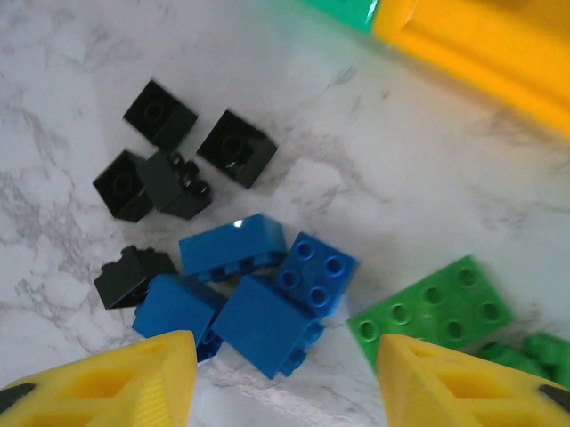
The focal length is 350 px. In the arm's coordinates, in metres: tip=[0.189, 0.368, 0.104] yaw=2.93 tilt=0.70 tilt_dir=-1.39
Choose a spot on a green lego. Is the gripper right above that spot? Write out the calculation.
Green lego: at (451, 307)
Going straight down, the gripper lands at: (344, 322)
Error right in the picture ≈ 0.050 m
Error up in the picture ≈ 0.010 m
Picture right, in the arm's axes = (cos(yaw), sin(yaw)) = (cos(2.93), sin(2.93)) = (-0.978, 0.210)
Picture up, in the arm's axes = (-sin(yaw), cos(yaw)) = (-0.210, -0.978)
Move = error right × picture right + error up × picture up = 0.050 × (-0.978, 0.210) + 0.010 × (-0.210, -0.978) = (-0.051, 0.001) m
Goal = tip + move = (0.189, 0.368) + (-0.051, 0.001) = (0.138, 0.369) m
Distance to move = √((-0.051)² + 0.001²) = 0.051 m
Lined up (within 0.02 m)? 0.051 ≥ 0.02, so no
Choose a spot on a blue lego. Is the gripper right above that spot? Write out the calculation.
Blue lego: at (246, 245)
Going straight down, the gripper lands at: (344, 322)
Error right in the picture ≈ -0.041 m
Error up in the picture ≈ 0.038 m
Picture right, in the arm's axes = (cos(yaw), sin(yaw)) = (cos(2.93), sin(2.93)) = (-0.978, 0.210)
Picture up, in the arm's axes = (-sin(yaw), cos(yaw)) = (-0.210, -0.978)
Move = error right × picture right + error up × picture up = -0.041 × (-0.978, 0.210) + 0.038 × (-0.210, -0.978) = (0.032, -0.046) m
Goal = tip + move = (0.189, 0.368) + (0.032, -0.046) = (0.221, 0.322) m
Distance to move = √(0.032² + (-0.046)²) = 0.056 m
Lined up (within 0.02 m)? 0.056 ≥ 0.02, so no
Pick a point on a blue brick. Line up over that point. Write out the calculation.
Blue brick: at (272, 331)
Going straight down, the gripper lands at: (344, 322)
Error right in the picture ≈ -0.028 m
Error up in the picture ≈ -0.002 m
Picture right, in the arm's axes = (cos(yaw), sin(yaw)) = (cos(2.93), sin(2.93)) = (-0.978, 0.210)
Picture up, in the arm's axes = (-sin(yaw), cos(yaw)) = (-0.210, -0.978)
Move = error right × picture right + error up × picture up = -0.028 × (-0.978, 0.210) + (-0.002) × (-0.210, -0.978) = (0.028, -0.004) m
Goal = tip + move = (0.189, 0.368) + (0.028, -0.004) = (0.217, 0.364) m
Distance to move = √(0.028² + (-0.004)²) = 0.028 m
Lined up before moving (within 0.02 m)? 0.028 ≥ 0.02, so no
